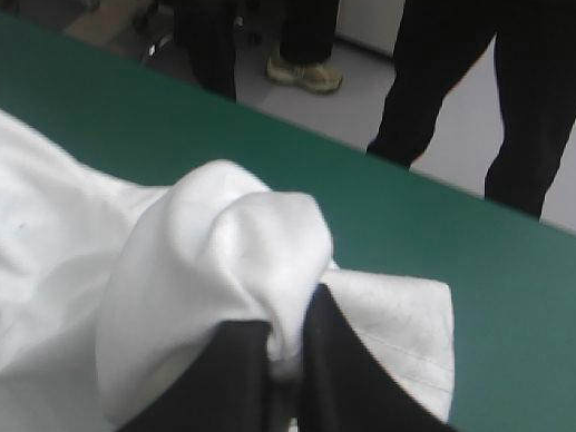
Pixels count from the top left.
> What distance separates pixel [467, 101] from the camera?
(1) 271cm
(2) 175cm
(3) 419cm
2
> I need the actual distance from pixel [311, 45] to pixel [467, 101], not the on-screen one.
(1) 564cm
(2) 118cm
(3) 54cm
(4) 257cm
3
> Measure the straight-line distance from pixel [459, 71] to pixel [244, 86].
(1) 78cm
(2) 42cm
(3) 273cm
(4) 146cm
1
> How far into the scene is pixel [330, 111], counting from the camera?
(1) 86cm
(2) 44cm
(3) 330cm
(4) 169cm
4
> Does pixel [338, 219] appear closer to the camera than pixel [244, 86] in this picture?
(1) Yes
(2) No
1
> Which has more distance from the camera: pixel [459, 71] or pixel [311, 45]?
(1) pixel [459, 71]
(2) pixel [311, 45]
2
